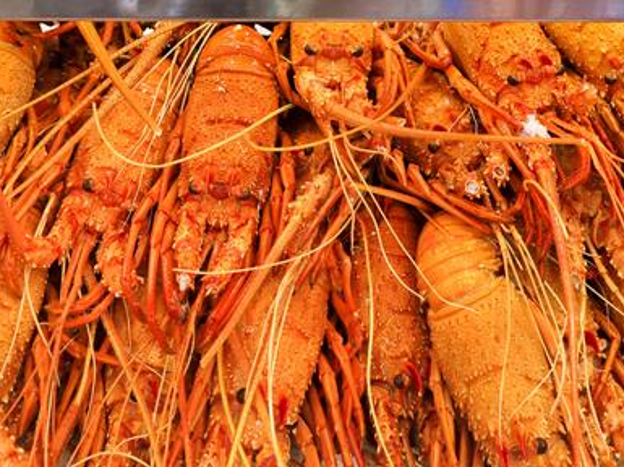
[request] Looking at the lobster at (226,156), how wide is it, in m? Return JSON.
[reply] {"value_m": 0.09}
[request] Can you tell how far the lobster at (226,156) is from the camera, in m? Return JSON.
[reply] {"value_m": 1.49}
